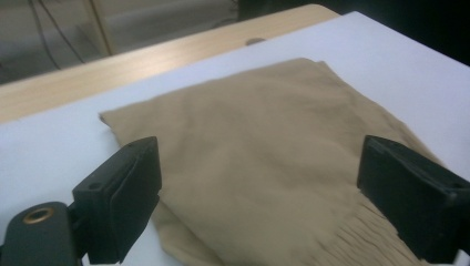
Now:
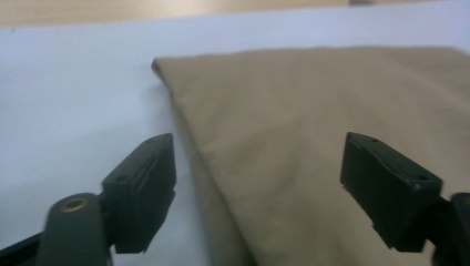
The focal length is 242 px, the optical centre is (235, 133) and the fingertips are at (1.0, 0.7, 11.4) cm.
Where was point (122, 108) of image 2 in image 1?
[86, 147]
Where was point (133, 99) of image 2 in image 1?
[91, 141]
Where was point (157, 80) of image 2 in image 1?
[106, 126]
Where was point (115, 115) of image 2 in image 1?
[83, 153]
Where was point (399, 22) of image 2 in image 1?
[274, 52]
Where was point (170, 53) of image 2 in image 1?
[108, 108]
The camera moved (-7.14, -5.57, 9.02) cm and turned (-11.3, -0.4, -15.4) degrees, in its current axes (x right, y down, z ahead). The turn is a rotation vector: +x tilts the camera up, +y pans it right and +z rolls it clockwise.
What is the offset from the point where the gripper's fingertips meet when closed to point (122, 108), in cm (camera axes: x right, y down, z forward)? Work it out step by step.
Same point in image 1: (86, 147)
Lens distortion: small
Without the rotation = (86, 147) rotated by (11.3, 0.4, 15.4) degrees = (93, 59)
Disparity in y = 59 - 108 = -49 px
Pixels from centre = 59 - 133 = -74 px
Depth = (focal length * move down - pixels from centre * move ahead) / disparity = (242 * (-5.57) - (-74) * 9.02) / (-49) = (-1347.94 - (-667.48)) / (-49) = -680.46 / (-49) = 13.9 cm
Right of the camera = (x - centre x) * depth / focal length = (122 - 235) * 13.9 / 242 = -6.5 cm
Down from the camera = (y - centre y) * depth / focal length = (108 - 133) * 13.9 / 242 = -1.4 cm
Offset = (right, down, depth) - fingertips = (-6.5, -1.4, 13.9) - (1.0, 0.7, 11.4) = (-7.5, -2.1, 2.5) cm
Between the fingers? no
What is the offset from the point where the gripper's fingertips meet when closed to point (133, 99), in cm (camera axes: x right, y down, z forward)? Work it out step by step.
Same point in image 1: (91, 141)
Lens distortion: small
Without the rotation = (91, 141) rotated by (11.3, 0.4, 15.4) degrees = (99, 54)
Disparity in y = 54 - 99 = -45 px
Pixels from centre = 54 - 133 = -79 px
Depth = (focal length * move down - pixels from centre * move ahead) / disparity = (242 * (-5.57) - (-79) * 9.02) / (-45) = (-1347.94 - (-712.58)) / (-45) = -635.36 / (-45) = 14.1 cm
Right of the camera = (x - centre x) * depth / focal length = (133 - 235) * 14.1 / 242 = -5.9 cm
Down from the camera = (y - centre y) * depth / focal length = (99 - 133) * 14.1 / 242 = -2.0 cm
Offset = (right, down, depth) - fingertips = (-5.9, -2.0, 14.1) - (1.0, 0.7, 11.4) = (-6.9, -2.7, 2.7) cm
Between the fingers? no
